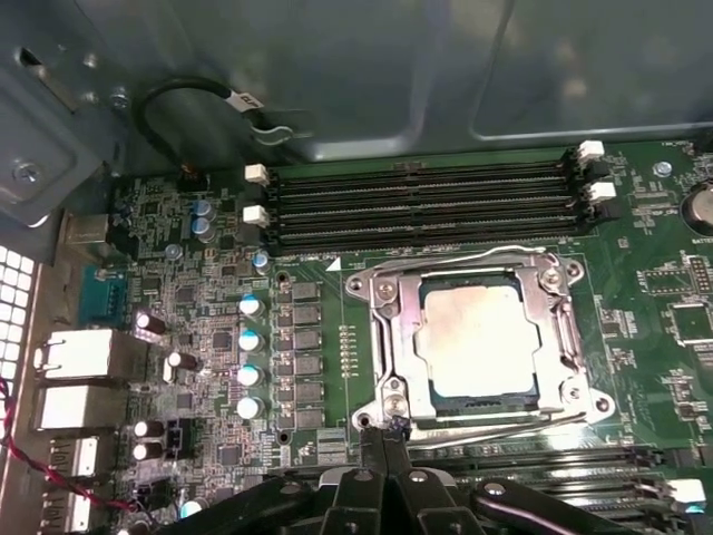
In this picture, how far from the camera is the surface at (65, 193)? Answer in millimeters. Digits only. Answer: 159
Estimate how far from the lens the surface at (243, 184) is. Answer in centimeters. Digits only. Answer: 21.3
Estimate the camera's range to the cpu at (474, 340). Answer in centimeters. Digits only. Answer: 17.7
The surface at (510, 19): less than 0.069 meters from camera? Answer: No.
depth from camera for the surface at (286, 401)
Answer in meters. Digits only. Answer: 0.179
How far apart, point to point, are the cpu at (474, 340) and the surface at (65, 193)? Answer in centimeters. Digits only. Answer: 16.4
